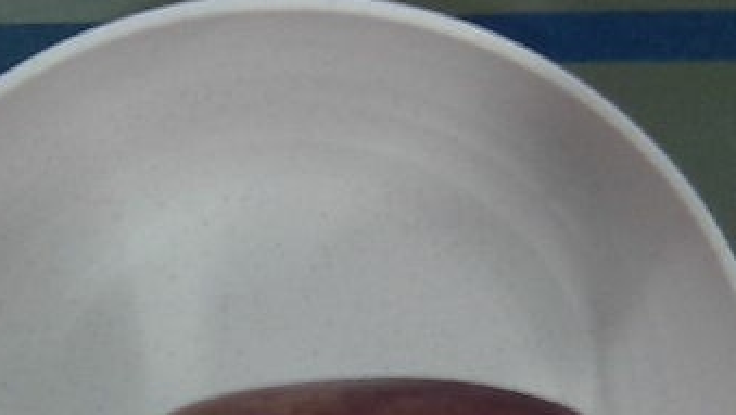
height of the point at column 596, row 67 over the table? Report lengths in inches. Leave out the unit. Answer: 0
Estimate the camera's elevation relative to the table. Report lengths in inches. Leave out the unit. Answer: 8
